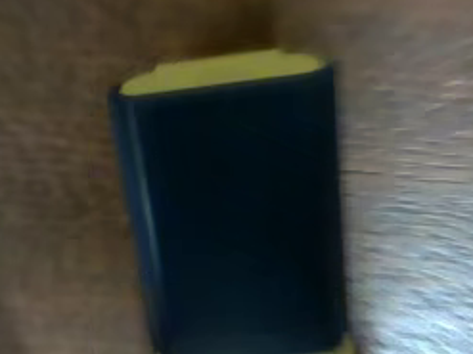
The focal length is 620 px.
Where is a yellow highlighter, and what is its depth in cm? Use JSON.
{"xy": [225, 129], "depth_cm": 6.5}
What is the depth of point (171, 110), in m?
0.065
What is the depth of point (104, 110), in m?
0.082
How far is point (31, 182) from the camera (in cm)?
8.5
